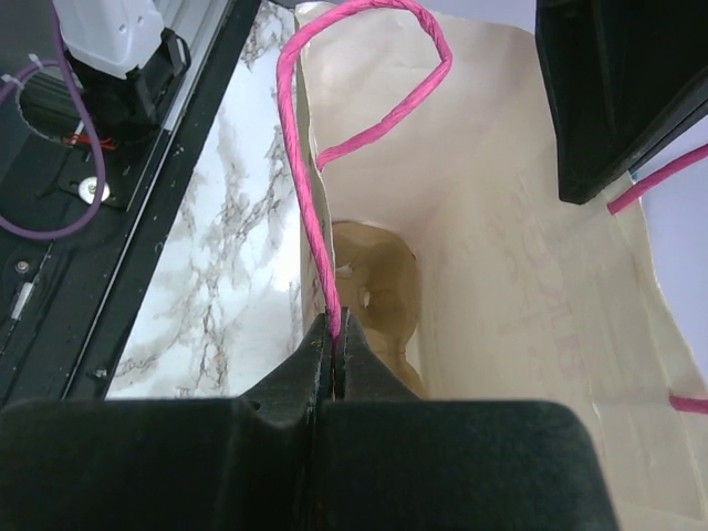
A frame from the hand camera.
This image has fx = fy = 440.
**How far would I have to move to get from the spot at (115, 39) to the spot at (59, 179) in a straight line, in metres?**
0.195

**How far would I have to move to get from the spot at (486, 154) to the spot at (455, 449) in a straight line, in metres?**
0.254

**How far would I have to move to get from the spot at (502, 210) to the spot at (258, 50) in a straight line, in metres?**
0.456

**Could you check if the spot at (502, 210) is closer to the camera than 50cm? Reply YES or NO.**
YES

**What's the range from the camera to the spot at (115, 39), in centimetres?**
32.5

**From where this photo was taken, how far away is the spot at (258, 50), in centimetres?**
56.8

